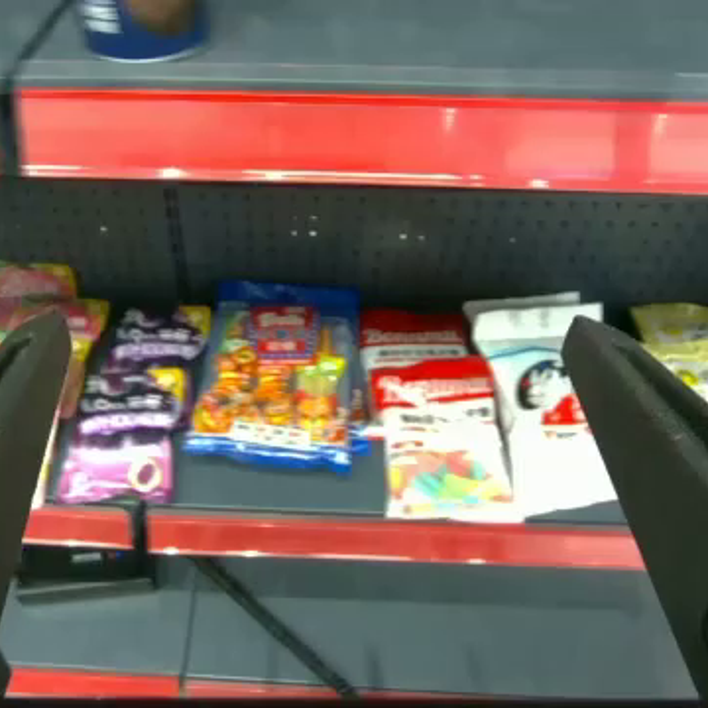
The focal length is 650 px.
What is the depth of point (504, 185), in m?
0.309
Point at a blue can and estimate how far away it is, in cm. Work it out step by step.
Position in the image: (140, 30)
Opposite edges: (85, 31), (207, 31)
Size in pixels = 207 - 85 = 122 px
Actual size ≈ 6.0 cm
Distance = focal length × actual size / size in pixels = 650 × 6.0 / 122 = 32.0 cm
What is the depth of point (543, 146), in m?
0.301
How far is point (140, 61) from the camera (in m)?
0.314
